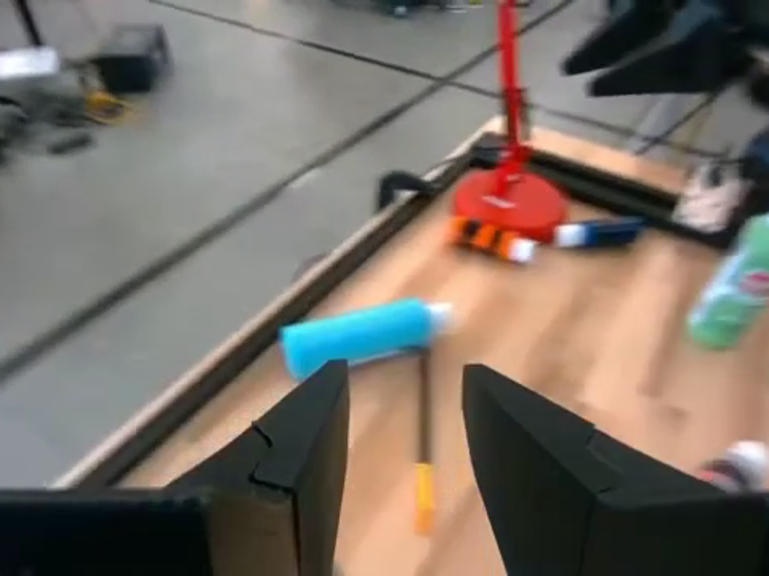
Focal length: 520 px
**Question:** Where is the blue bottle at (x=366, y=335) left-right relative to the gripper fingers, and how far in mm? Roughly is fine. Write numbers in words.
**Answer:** left by five millimetres

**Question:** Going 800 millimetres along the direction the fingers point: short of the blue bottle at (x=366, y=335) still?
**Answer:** nope

